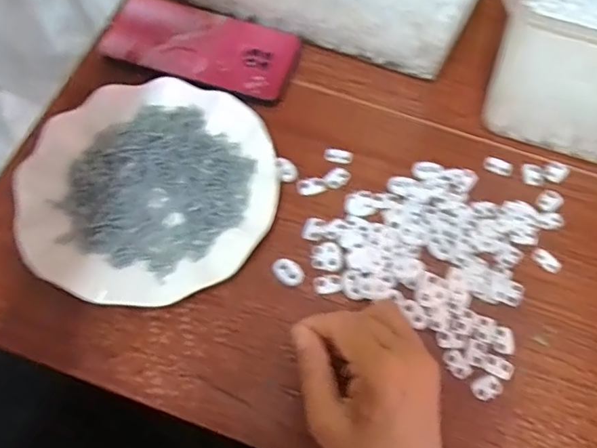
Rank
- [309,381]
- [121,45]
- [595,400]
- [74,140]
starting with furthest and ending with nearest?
[121,45] → [74,140] → [595,400] → [309,381]

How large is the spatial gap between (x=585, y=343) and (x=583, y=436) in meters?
0.064

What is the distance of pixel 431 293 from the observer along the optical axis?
38.4cm

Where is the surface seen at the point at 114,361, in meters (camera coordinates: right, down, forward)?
(-0.128, 0.096, 0.376)

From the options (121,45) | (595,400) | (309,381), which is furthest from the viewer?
(121,45)

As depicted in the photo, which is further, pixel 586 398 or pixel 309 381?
pixel 586 398

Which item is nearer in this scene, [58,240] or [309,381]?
[309,381]

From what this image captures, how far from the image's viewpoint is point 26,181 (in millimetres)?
403

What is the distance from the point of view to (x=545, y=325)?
14.95 inches

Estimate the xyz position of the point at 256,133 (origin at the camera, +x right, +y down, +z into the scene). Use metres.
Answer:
(-0.034, -0.073, 0.430)

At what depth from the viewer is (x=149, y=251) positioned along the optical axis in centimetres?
39.5

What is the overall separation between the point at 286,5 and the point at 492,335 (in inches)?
12.78

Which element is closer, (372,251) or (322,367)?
(322,367)

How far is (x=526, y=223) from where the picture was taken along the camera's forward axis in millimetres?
410

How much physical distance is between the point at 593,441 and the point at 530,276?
0.387 ft

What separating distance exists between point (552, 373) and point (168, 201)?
307mm

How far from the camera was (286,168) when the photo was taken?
426 mm

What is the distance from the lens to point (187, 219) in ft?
1.326

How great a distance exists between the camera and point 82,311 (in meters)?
0.390

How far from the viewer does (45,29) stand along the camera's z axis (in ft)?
2.311

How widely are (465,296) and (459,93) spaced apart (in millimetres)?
186

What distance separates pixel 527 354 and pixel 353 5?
1.041 ft

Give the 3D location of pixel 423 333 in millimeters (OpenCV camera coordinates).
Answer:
(89, 78, 377)
